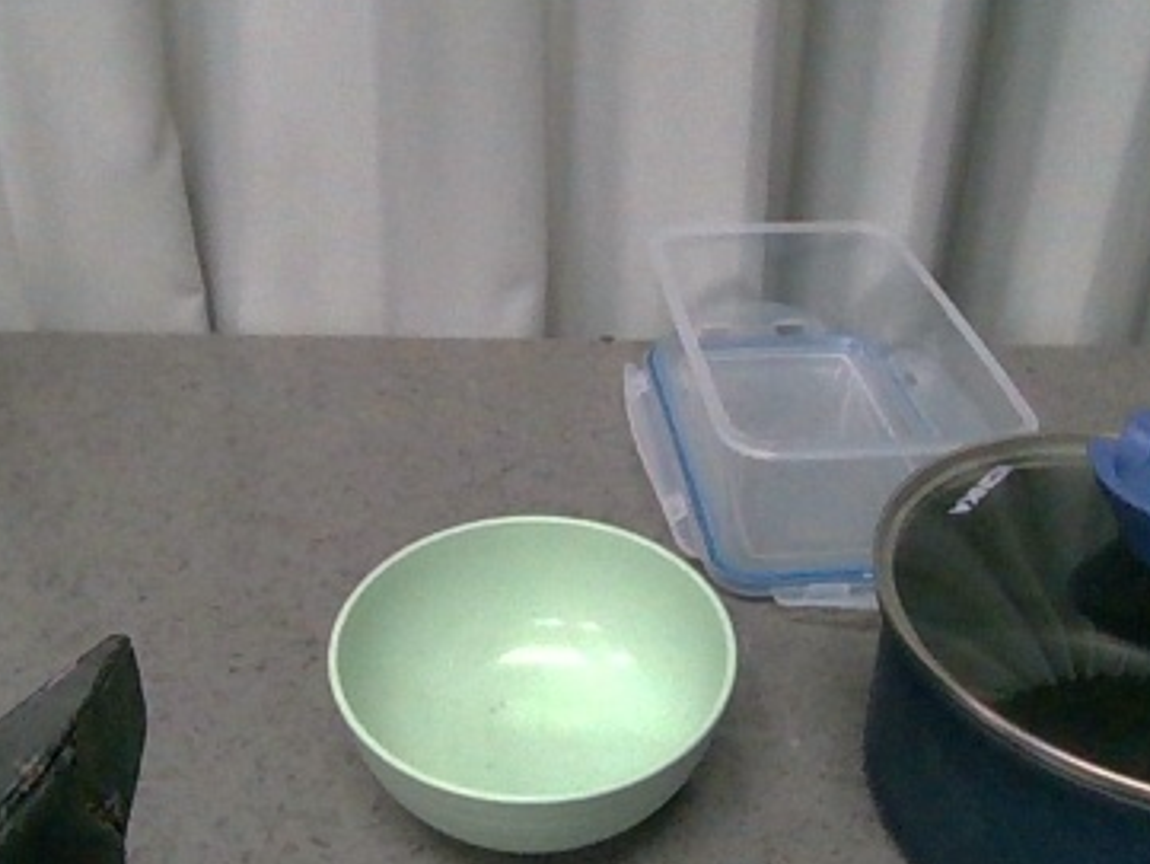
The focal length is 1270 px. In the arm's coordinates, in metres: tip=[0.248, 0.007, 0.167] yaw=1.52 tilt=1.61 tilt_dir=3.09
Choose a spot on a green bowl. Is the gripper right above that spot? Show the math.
Green bowl: pixel (530, 667)
Going straight down, the gripper lands: below the image
Offset right in the image ~ -0.019 m
Offset up in the image ~ 0.297 m
Image right, in the arm's axes = (cos(yaw), sin(yaw)) = (cos(1.52), sin(1.52)) = (0.051, 0.999)
Image up, in the arm's axes = (-sin(yaw), cos(yaw)) = (-0.999, 0.051)
Move = offset right * image right + offset up * image up = -0.019 * (0.051, 0.999) + 0.297 * (-0.999, 0.051) = (-0.298, -0.004) m
New position = tip + move = (0.248, 0.007) + (-0.298, -0.004) = (-0.050, 0.003) m
Distance to move = sqrt((-0.298)**2 + (-0.004)**2) = 0.298 m
Lined up (within 0.02 m)? 0.298 >= 0.02, so no
